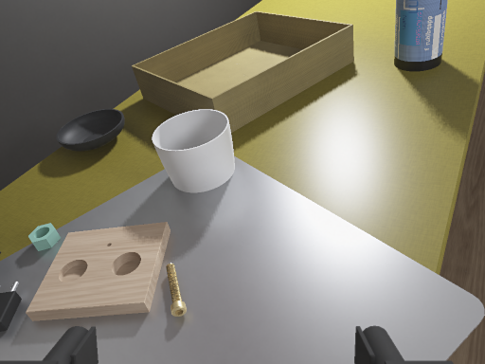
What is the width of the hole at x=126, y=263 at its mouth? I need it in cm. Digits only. 3
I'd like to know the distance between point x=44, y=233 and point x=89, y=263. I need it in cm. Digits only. 10
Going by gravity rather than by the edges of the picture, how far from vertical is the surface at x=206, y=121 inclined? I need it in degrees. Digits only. 3
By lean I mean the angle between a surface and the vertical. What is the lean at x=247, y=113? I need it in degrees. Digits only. 0
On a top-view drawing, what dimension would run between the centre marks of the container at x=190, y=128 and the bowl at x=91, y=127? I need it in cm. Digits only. 22
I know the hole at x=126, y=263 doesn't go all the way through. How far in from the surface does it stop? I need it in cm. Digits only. 1
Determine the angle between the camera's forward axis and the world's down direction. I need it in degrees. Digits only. 54
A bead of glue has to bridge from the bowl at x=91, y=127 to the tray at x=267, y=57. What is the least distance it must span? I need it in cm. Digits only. 7
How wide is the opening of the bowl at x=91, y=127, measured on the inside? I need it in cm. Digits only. 9
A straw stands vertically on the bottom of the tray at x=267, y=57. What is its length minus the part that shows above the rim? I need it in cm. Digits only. 6
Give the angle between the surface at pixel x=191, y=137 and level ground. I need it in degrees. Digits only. 85
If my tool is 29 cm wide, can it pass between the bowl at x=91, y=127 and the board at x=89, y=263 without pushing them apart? no
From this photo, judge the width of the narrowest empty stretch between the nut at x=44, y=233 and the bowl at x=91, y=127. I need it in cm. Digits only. 15
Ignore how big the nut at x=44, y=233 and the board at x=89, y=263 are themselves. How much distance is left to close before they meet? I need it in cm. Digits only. 2
